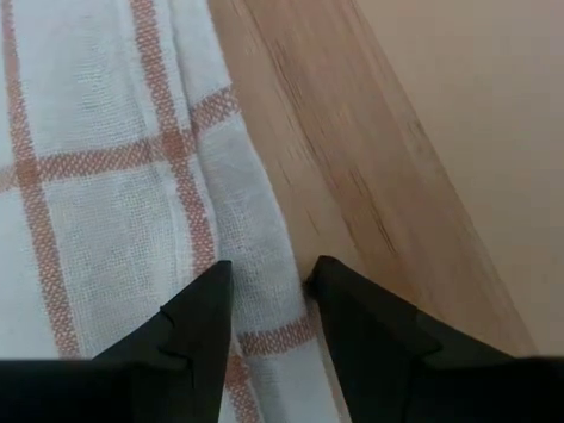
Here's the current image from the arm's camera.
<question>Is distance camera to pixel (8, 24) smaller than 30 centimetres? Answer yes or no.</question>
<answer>yes</answer>
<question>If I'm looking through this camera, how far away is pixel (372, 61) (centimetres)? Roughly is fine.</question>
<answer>It's about 9 centimetres away.</answer>
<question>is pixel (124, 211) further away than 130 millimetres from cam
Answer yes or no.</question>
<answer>no</answer>
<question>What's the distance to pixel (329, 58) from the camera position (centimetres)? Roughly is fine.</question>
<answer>I'd say 9 centimetres.</answer>
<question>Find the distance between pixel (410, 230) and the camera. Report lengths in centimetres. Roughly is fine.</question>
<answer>Close to 9 centimetres.</answer>
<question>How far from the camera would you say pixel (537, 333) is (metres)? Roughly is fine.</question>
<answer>About 0.09 metres.</answer>
